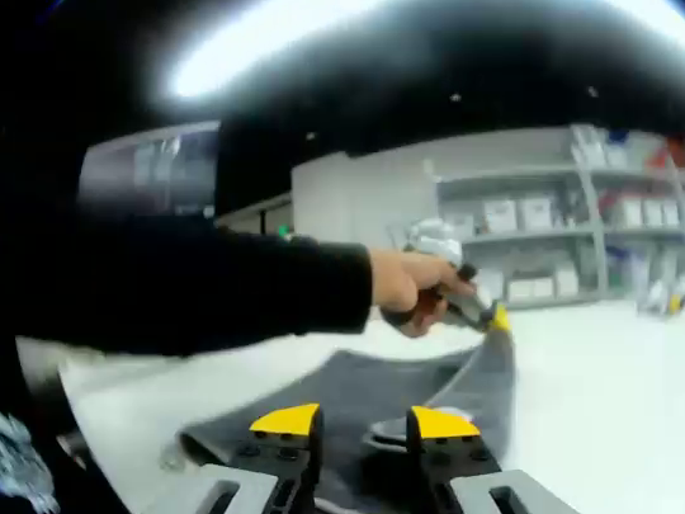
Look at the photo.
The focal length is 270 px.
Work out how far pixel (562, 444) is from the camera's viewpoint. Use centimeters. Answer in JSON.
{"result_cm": 16.0}
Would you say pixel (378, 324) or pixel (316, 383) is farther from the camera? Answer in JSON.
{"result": "pixel (378, 324)"}
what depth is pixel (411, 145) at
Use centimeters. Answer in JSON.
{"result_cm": 295.6}
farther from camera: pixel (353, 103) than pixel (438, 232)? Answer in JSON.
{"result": true}
